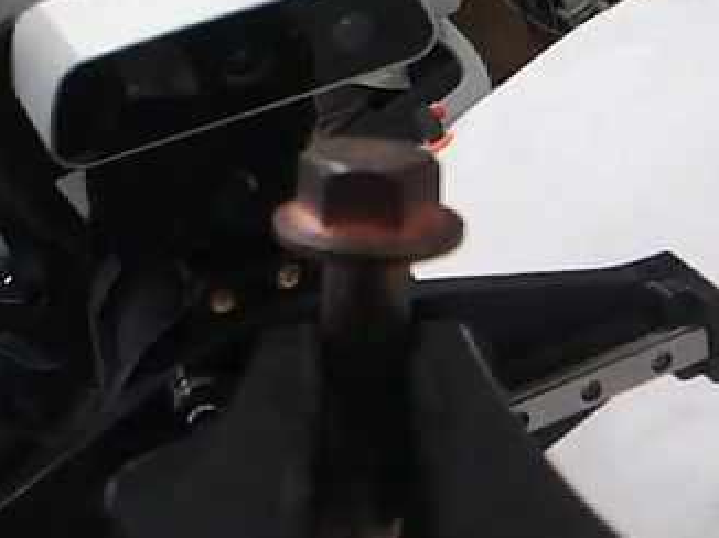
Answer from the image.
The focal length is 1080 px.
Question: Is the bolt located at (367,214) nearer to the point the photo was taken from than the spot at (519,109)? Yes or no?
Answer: Yes.

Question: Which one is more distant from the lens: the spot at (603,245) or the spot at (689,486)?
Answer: spot at (603,245)

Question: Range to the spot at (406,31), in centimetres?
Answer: 17.8

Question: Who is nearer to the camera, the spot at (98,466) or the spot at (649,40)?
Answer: spot at (98,466)

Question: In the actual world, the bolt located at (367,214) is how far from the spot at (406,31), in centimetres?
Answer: 8.3

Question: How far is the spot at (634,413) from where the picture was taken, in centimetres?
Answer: 40.7

